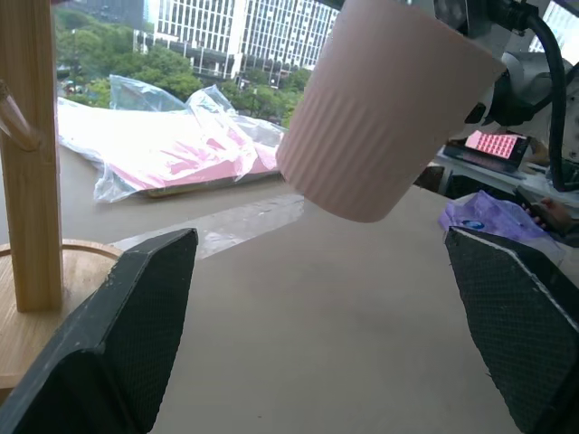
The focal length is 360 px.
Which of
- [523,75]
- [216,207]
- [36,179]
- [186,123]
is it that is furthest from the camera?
[186,123]

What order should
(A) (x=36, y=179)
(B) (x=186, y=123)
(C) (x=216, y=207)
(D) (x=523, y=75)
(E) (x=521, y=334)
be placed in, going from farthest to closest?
1. (B) (x=186, y=123)
2. (C) (x=216, y=207)
3. (D) (x=523, y=75)
4. (A) (x=36, y=179)
5. (E) (x=521, y=334)

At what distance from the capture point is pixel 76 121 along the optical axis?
0.492 m

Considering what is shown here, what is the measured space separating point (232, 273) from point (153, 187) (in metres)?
0.164

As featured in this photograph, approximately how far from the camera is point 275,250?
363 millimetres

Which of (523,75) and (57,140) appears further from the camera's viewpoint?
(523,75)

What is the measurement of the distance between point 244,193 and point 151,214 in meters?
0.147

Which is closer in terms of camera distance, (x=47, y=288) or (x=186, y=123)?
(x=47, y=288)

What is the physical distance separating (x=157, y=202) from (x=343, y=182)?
255 millimetres

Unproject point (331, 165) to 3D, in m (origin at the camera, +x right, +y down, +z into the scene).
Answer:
(0.026, -0.034, 0.226)

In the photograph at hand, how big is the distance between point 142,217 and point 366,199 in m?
0.242

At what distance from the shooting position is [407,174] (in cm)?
22.9

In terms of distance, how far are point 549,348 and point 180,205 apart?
39.2 cm

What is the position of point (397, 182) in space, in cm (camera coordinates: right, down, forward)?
(6.9, -2.4, 23.0)

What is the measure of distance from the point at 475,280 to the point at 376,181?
5.74 inches

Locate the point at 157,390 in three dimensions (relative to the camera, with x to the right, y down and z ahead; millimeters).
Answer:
(-27, 34, 72)

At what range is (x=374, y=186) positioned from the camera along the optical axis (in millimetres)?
228

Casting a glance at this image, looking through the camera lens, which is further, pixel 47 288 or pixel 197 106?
pixel 197 106

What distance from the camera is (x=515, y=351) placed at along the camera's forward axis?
0.071 metres

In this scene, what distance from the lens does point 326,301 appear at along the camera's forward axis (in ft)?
1.011

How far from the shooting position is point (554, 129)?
9.81 inches

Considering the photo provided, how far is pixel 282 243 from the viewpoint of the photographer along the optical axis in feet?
1.249

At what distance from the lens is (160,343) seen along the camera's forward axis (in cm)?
7.4
